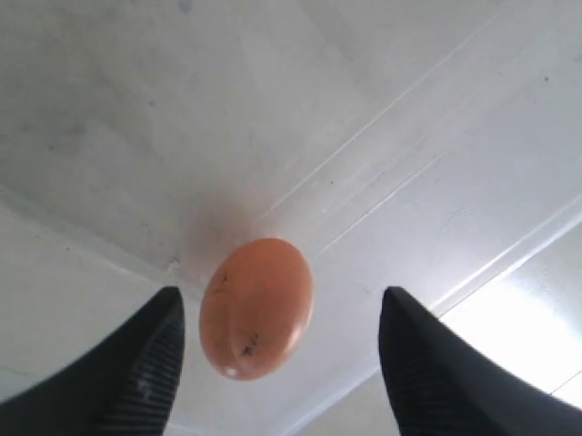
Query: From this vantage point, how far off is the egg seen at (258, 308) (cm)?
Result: ~16.0 centimeters
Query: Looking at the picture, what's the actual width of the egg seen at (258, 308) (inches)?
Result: ~1.6 inches
